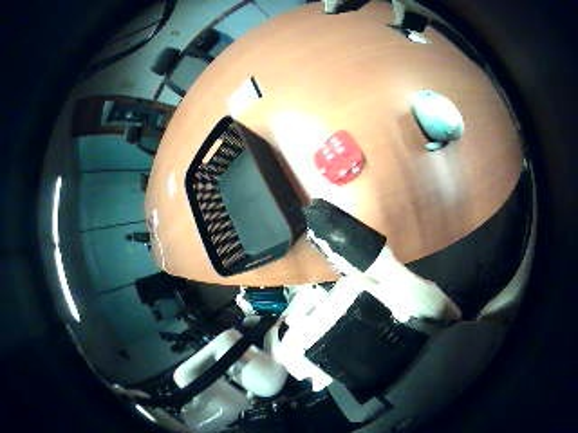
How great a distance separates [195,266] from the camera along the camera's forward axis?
71.4 cm

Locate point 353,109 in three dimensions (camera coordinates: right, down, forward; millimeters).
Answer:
(165, -259, 264)

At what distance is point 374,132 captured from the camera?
9.91 inches

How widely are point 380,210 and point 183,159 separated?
3.299 feet

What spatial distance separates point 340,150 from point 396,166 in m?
0.139

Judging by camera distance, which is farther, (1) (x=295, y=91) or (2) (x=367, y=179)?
(1) (x=295, y=91)

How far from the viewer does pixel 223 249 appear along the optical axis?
418 millimetres

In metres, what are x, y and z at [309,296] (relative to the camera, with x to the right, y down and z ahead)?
(0.072, 0.270, 0.388)

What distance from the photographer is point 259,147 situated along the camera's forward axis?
0.980 ft

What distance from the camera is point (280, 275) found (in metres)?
0.415

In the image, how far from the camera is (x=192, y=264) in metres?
0.739

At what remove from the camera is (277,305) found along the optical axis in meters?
0.492

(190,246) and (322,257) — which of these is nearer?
(322,257)

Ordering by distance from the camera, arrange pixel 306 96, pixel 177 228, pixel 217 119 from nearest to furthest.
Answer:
1. pixel 306 96
2. pixel 217 119
3. pixel 177 228

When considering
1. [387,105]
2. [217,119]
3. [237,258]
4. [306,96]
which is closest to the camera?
[387,105]

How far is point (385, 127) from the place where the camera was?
0.237 metres

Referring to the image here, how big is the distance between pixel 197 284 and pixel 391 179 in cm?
373.4

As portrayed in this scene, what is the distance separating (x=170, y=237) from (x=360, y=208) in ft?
4.376

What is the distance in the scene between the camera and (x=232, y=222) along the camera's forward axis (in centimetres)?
48.0

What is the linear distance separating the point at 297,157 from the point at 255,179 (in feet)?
0.484

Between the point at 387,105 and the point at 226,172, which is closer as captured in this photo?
the point at 387,105

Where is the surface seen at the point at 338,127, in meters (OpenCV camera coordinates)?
(0.128, -0.213, 0.289)

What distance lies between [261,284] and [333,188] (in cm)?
41.1
